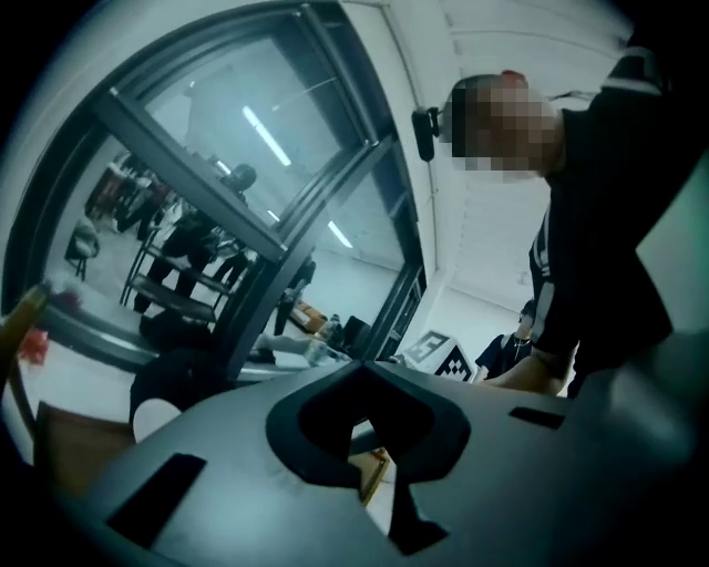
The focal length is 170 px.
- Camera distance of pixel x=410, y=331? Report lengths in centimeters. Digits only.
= 278.6
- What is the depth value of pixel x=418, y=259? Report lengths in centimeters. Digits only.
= 223.0
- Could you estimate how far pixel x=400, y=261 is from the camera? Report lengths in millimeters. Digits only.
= 2347
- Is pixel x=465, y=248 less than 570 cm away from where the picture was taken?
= Yes.
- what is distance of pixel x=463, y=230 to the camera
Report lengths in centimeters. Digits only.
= 229.4
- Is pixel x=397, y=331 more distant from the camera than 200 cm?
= Yes.
